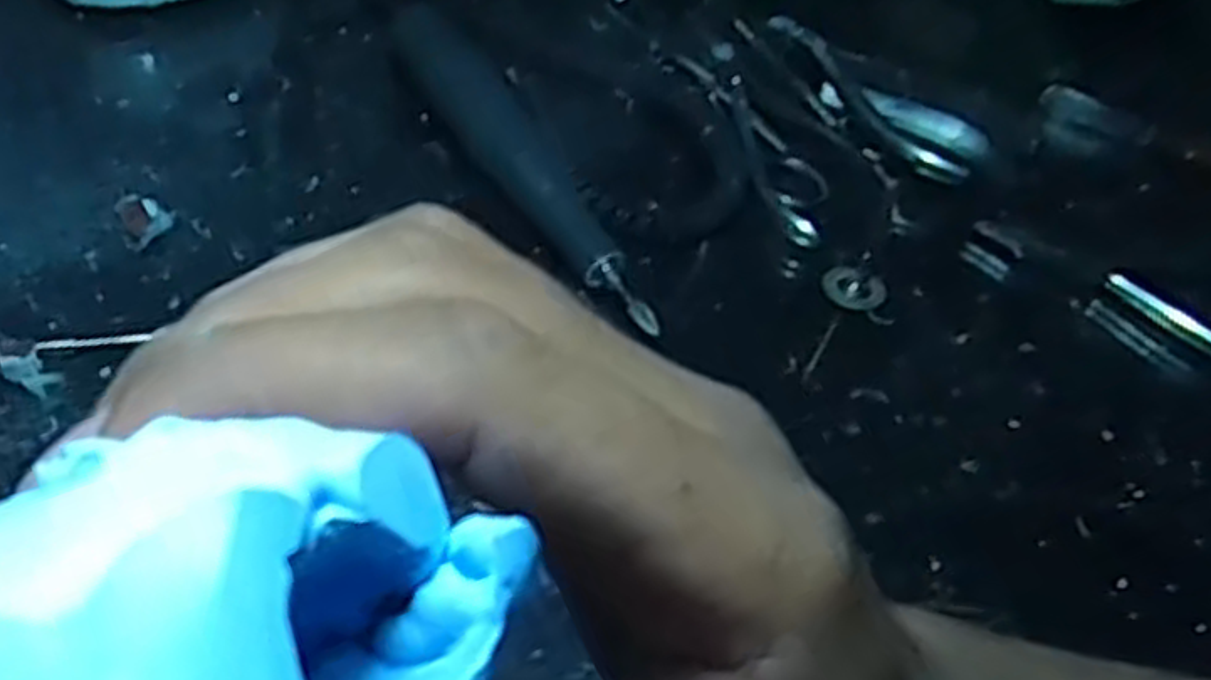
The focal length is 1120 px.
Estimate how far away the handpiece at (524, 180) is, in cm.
40.3
